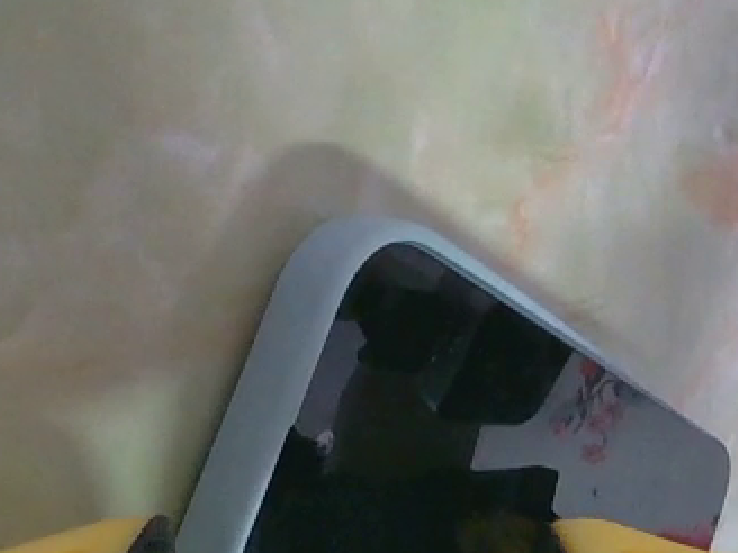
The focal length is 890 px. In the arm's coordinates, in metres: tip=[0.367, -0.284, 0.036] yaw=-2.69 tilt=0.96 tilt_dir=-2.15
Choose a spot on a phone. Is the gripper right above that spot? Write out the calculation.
Phone: at (417, 416)
Going straight down, the gripper lands at: (264, 477)
Error right in the image ≈ 0.030 m
Error up in the image ≈ 0.001 m
Image right, in the arm's axes = (cos(yaw), sin(yaw)) = (cos(-2.69), sin(-2.69)) = (-0.900, -0.436)
Image up, in the arm's axes = (-sin(yaw), cos(yaw)) = (0.436, -0.900)
Move = error right * image right + error up * image up = 0.030 * (-0.900, -0.436) + 0.001 * (0.436, -0.900) = (-0.027, -0.014) m
Target = tip + move = (0.367, -0.284) + (-0.027, -0.014) = (0.340, -0.298) m
Length of the move = sqrt((-0.027)^2 + (-0.014)^2) = 0.030 m
Lined up (within 0.02 m)? 0.030 >= 0.02, so no
